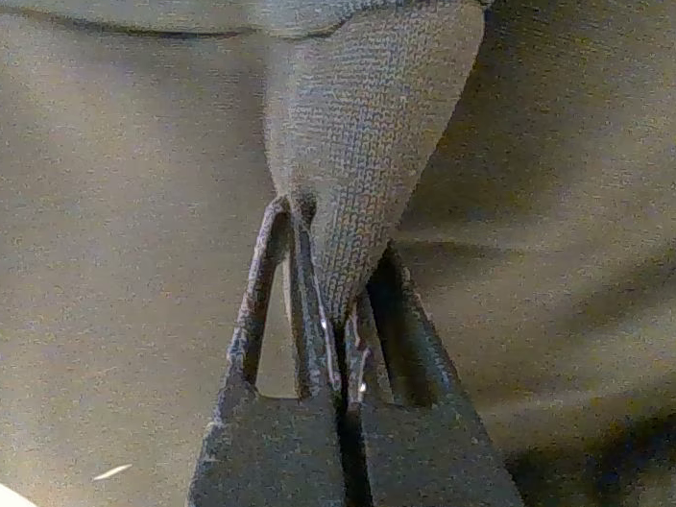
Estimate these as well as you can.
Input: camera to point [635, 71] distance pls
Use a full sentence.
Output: From the viewpoint of this photo, point [635, 71] is 142 millimetres away.
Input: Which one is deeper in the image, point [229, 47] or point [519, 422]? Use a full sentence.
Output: In terms of distance to the camera, between point [519, 422] and point [229, 47] the larger belongs to point [519, 422].
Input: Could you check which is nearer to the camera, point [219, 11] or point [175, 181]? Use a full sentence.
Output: Point [219, 11] and point [175, 181] differ in depth, and the closer of them is point [219, 11].
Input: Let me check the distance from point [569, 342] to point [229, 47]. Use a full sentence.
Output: From point [569, 342] to point [229, 47] it is 125 millimetres.
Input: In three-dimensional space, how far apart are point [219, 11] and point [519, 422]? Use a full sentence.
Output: The straight-line distance between point [219, 11] and point [519, 422] is 147 millimetres.
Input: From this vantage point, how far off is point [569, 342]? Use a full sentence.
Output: The distance from the camera to point [569, 342] is 184 millimetres.
